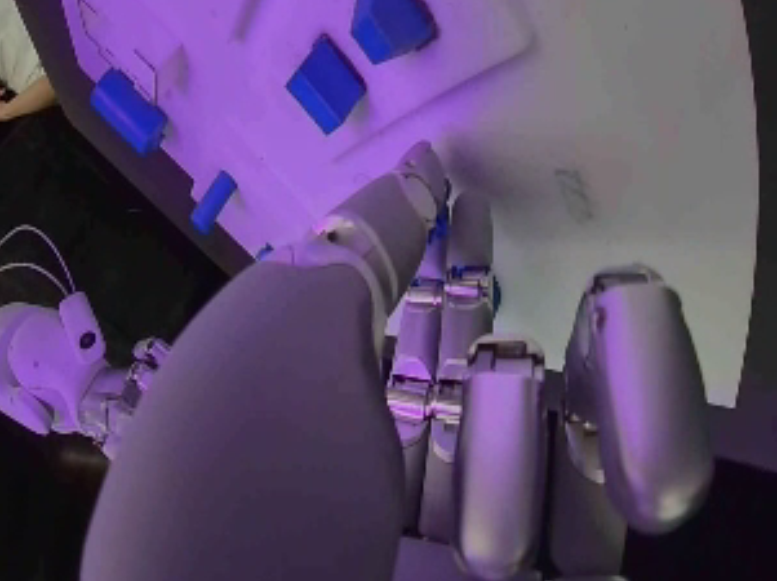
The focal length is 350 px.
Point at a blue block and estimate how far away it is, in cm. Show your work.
Position in the image: (323, 83)
Opposite edges: (305, 60), (348, 112)
Size in the image = √((348 - 305)² + (112 - 60)²) = 67 px
Physical size ≈ 2.0 cm
Distance from the camera = focal length × physical size / size in the image = 350 × 2.0 / 67 = 10.4 cm
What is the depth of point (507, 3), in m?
0.068
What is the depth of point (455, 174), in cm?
13.1
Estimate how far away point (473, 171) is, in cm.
12.4
